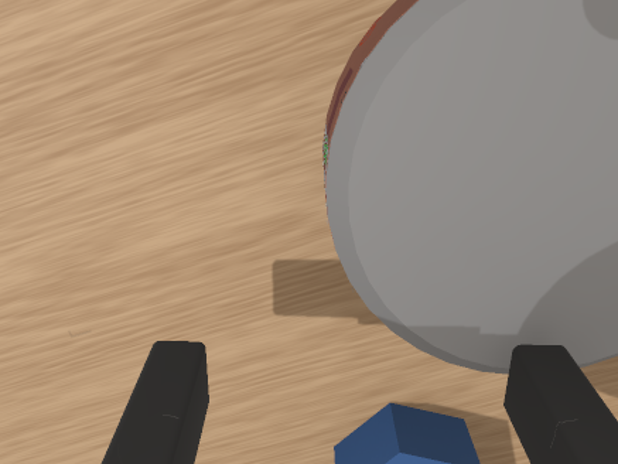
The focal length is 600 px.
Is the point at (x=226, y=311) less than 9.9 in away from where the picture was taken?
yes
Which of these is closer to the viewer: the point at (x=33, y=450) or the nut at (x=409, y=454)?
the nut at (x=409, y=454)
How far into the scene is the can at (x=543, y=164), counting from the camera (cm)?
10.8 cm
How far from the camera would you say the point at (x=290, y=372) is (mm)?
166 mm
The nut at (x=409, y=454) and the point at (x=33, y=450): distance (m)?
0.111 m
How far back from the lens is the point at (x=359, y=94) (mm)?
106 mm
